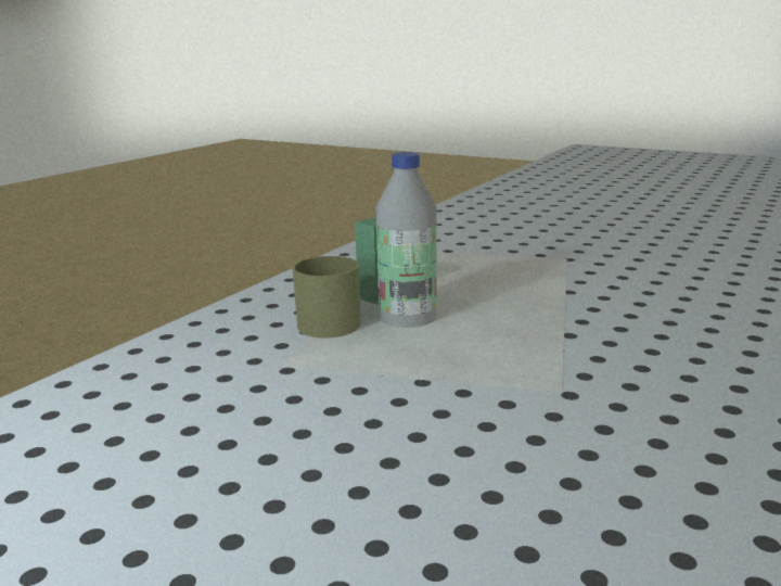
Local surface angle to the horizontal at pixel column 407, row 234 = 90 degrees
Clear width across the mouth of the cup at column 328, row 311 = 2.7 in
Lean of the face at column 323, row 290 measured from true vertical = 0 degrees
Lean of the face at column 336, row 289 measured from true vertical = 0 degrees
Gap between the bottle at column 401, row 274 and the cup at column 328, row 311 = 0.9 in
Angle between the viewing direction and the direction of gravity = 70 degrees
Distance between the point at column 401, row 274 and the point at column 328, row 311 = 3.5 in
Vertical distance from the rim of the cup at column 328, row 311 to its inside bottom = 2.6 in
